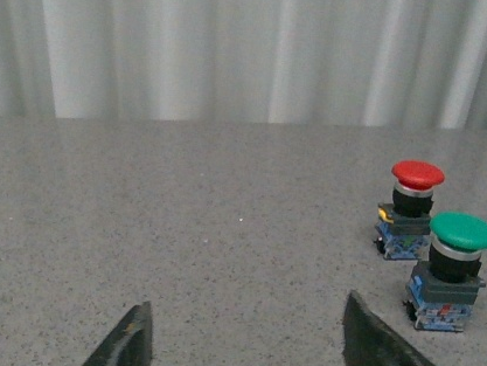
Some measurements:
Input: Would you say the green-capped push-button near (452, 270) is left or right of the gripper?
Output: To center on the green-capped push-button near (452, 270), the arm must translate right.
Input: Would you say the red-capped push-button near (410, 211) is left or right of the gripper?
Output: To center on the red-capped push-button near (410, 211), the arm must translate right.
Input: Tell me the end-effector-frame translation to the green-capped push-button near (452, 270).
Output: In the end effector's own frame, reaching the green-capped push-button near (452, 270) takes a move of 0.150 meters to the right, 0.105 meters down and 0.155 meters forward.
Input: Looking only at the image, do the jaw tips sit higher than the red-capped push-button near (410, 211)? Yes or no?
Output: No.
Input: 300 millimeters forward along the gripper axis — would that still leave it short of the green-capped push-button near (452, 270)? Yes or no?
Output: No.
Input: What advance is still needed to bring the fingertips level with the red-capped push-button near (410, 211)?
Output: The forward distance from the fingertips along the tool axis to the red-capped push-button near (410, 211) is 0.241 meters.
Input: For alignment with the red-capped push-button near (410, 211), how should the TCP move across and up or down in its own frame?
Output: Aligning the claw with the red-capped push-button near (410, 211) in gripper coordinates takes 0.160 meters to the right and 0.111 meters down.
